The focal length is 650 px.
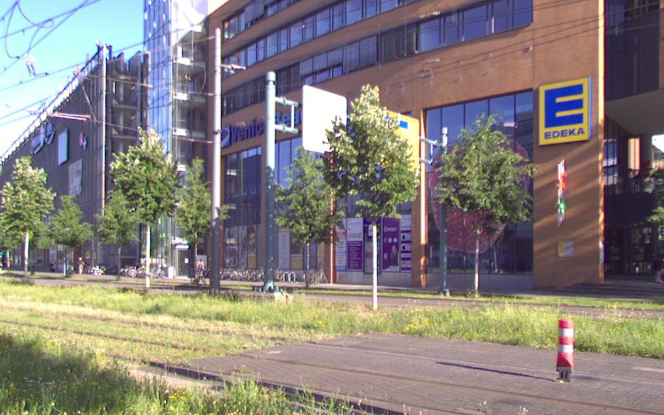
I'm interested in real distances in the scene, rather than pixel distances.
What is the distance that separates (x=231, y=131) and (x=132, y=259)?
70.7 feet

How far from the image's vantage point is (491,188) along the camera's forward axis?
28646 millimetres

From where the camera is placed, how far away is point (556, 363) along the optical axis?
34.3ft

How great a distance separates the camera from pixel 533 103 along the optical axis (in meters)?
34.5

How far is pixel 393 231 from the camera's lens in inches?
1599

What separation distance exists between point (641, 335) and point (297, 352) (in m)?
7.27

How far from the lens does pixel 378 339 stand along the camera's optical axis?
13626 millimetres

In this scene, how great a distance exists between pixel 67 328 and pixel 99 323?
133 cm

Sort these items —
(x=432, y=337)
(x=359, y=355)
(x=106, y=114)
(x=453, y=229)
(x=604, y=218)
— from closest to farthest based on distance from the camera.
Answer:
1. (x=359, y=355)
2. (x=432, y=337)
3. (x=604, y=218)
4. (x=453, y=229)
5. (x=106, y=114)

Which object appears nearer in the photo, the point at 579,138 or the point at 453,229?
the point at 579,138

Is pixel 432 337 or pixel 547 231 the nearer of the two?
pixel 432 337

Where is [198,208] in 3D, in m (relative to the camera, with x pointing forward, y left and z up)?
(42.10, 8.72, -0.06)

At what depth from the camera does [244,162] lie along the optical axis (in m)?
58.1

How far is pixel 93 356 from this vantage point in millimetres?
10323

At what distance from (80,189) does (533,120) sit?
56370mm

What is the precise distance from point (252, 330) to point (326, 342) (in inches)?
101

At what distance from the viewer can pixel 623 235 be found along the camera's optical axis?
44031 mm

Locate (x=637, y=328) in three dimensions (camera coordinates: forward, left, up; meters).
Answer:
(13.64, -6.32, -2.45)

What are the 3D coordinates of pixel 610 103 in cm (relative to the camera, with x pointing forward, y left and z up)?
(3608, -1498, 538)

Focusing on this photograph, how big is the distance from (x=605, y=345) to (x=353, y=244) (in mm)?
31332

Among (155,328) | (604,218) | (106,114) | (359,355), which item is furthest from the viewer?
(106,114)

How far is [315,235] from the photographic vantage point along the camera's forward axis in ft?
113

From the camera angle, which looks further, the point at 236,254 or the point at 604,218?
the point at 236,254
